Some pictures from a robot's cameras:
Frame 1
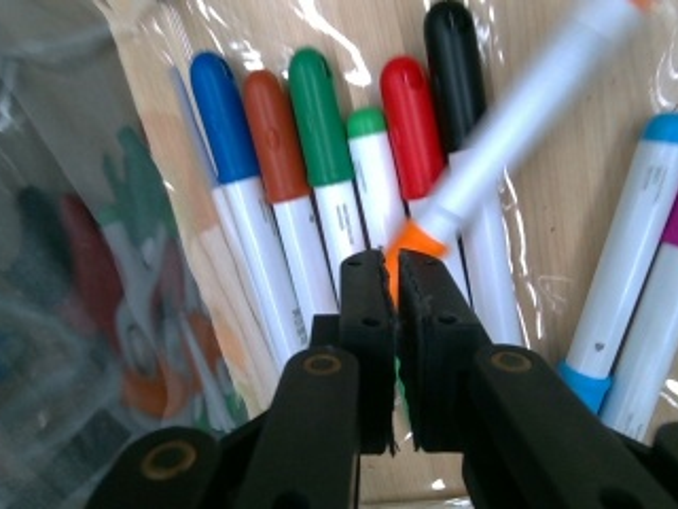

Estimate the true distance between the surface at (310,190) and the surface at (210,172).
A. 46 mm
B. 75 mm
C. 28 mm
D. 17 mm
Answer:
A
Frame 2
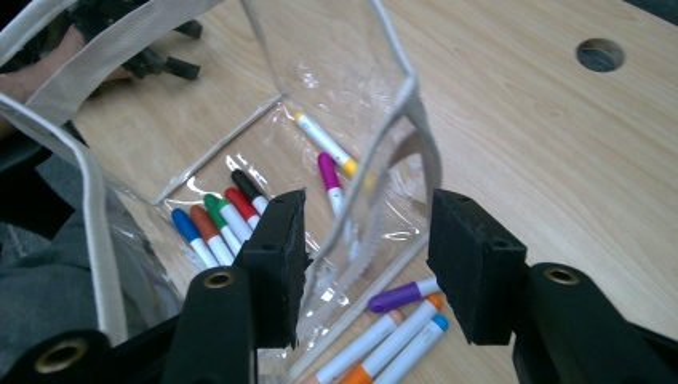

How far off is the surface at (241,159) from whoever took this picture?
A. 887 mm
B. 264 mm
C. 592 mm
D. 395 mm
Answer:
D
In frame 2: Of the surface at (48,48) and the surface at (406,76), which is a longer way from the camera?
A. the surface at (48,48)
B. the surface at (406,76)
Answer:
A
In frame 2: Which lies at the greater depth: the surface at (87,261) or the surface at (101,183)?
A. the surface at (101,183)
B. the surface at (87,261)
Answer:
B
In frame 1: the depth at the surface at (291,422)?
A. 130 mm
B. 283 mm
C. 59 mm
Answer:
C
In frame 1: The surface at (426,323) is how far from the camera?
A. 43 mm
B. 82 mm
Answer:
B
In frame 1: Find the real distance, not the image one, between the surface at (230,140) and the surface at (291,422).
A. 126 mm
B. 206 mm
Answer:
A
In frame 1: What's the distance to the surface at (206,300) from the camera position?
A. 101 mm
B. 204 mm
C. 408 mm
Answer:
B
